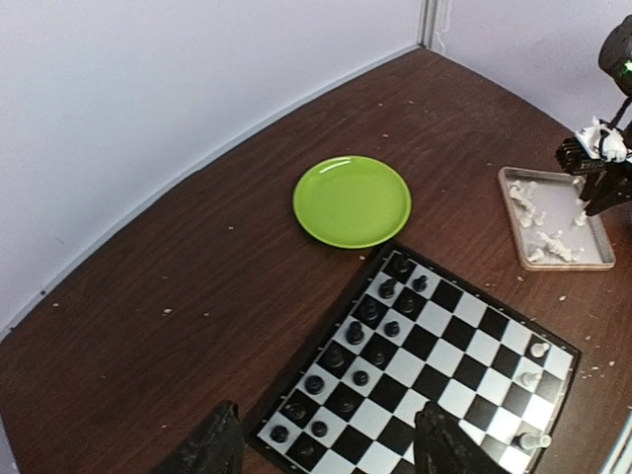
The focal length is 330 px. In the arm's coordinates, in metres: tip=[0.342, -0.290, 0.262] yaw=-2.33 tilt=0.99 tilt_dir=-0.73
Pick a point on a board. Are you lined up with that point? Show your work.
Board: pixel (457, 353)
Going straight down, the gripper lands at: (339, 429)
Offset right in the picture ≈ 0.125 m
Offset up in the picture ≈ 0.072 m
Picture right, in the arm's axes = (cos(yaw), sin(yaw)) = (cos(-2.33), sin(-2.33)) = (-0.688, -0.725)
Picture up, in the arm's axes = (-sin(yaw), cos(yaw)) = (0.725, -0.688)
Move = offset right × picture right + offset up × picture up = 0.125 × (-0.688, -0.725) + 0.072 × (0.725, -0.688) = (-0.034, -0.140) m
New position = tip + move = (0.342, -0.290) + (-0.034, -0.140) = (0.308, -0.430) m
Length of the move = √((-0.034)² + (-0.140)²) = 0.144 m
Lined up (within 0.02 m)? 0.144 ≥ 0.02, so no
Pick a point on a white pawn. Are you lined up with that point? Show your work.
White pawn: pixel (529, 441)
Going straight down, the gripper lands at: (339, 429)
Offset right in the picture ≈ 0.196 m
Offset up in the picture ≈ -0.036 m
Picture right, in the arm's axes = (cos(yaw), sin(yaw)) = (cos(-2.33), sin(-2.33)) = (-0.688, -0.725)
Picture up, in the arm's axes = (-sin(yaw), cos(yaw)) = (0.725, -0.688)
Move = offset right × picture right + offset up × picture up = 0.196 × (-0.688, -0.725) + (-0.036) × (0.725, -0.688) = (-0.161, -0.117) m
New position = tip + move = (0.342, -0.290) + (-0.161, -0.117) = (0.181, -0.407) m
Length of the move = √((-0.161)² + (-0.117)²) = 0.199 m
Lined up (within 0.02 m)? 0.199 ≥ 0.02, so no
